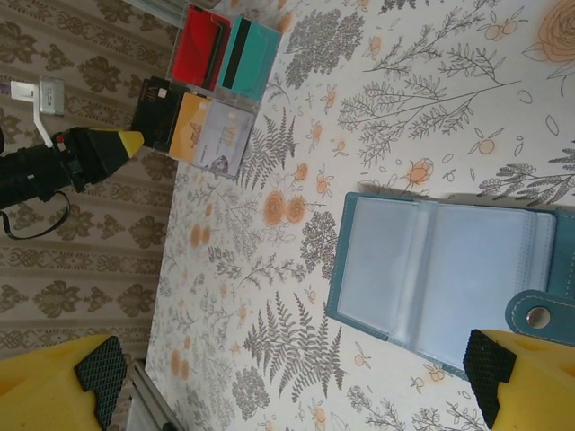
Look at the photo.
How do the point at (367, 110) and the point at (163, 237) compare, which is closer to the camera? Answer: point at (367, 110)
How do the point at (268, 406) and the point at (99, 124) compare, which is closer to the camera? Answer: point at (268, 406)
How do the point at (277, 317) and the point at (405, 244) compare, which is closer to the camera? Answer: point at (405, 244)
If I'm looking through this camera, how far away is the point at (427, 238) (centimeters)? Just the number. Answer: 23.1
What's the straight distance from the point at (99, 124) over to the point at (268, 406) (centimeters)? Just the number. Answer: 58.2
